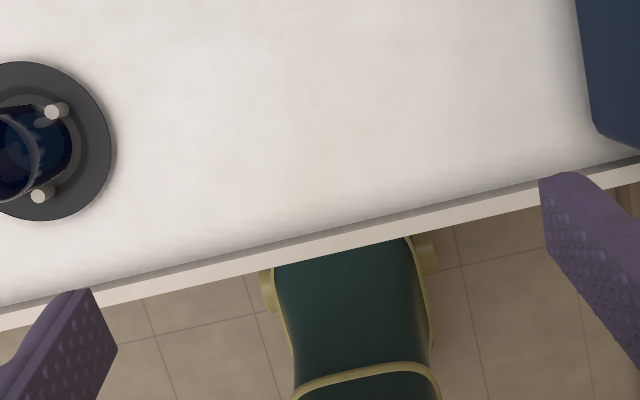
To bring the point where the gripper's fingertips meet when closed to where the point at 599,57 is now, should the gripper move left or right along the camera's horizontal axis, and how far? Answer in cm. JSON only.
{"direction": "right", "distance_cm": 27.3}

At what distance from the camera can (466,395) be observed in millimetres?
1814

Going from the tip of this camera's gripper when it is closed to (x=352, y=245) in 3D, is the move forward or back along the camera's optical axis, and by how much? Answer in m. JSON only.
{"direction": "forward", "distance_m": 0.536}

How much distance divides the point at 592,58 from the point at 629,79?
0.251 ft

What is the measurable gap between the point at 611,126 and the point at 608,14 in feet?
0.368

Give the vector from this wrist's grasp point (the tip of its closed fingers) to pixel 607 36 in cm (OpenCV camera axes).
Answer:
(26.7, -16.8, 41.7)

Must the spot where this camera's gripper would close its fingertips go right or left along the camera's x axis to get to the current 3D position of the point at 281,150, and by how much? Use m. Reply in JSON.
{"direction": "left", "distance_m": 0.043}

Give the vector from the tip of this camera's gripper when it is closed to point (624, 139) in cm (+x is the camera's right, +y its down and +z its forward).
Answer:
(29.4, -7.5, 44.0)

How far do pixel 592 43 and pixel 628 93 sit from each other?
78 mm

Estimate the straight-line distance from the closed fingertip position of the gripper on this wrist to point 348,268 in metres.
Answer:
1.224

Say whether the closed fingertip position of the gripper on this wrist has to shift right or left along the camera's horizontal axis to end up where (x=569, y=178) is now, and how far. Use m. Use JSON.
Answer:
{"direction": "right", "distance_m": 0.057}

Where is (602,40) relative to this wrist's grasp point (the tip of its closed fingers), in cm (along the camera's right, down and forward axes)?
(26.8, -16.8, 43.0)

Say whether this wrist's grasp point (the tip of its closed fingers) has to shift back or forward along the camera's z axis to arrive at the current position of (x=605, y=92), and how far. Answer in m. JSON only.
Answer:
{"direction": "forward", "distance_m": 0.451}

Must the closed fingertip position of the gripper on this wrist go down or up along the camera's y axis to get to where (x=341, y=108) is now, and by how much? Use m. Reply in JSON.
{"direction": "up", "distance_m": 0.118}

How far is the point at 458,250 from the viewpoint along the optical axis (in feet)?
5.570

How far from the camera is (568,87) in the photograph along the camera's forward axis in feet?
2.190

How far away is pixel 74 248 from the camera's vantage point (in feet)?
2.384

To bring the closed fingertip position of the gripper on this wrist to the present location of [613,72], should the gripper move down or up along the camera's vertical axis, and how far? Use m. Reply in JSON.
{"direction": "up", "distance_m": 0.136}

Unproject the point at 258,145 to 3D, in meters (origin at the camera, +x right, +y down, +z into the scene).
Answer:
(-0.069, -0.061, 0.691)

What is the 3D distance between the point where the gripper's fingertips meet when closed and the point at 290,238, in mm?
566
